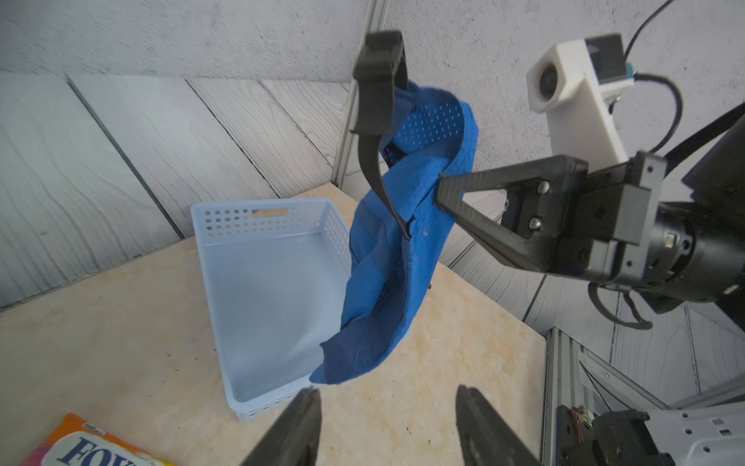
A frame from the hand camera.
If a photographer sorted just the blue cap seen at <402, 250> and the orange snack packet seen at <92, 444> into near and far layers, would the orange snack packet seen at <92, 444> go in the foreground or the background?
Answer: the background
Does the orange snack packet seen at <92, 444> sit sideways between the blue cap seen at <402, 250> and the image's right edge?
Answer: no
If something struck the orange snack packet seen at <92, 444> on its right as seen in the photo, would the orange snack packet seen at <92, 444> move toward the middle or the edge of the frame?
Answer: the edge
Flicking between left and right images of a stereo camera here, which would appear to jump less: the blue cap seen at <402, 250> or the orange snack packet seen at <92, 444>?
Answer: the orange snack packet
